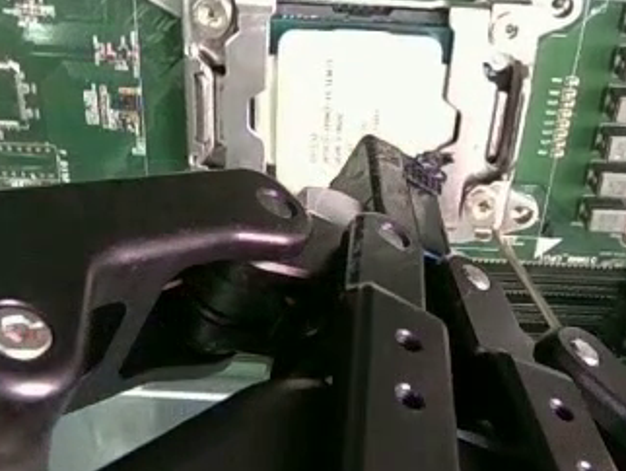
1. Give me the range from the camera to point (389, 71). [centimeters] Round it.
about 18 centimeters
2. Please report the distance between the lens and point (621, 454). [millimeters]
about 104 millimeters
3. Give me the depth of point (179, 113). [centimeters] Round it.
about 20 centimeters
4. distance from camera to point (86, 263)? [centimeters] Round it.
about 8 centimeters
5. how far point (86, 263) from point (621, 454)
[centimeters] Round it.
about 7 centimeters
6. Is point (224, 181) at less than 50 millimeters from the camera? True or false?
false
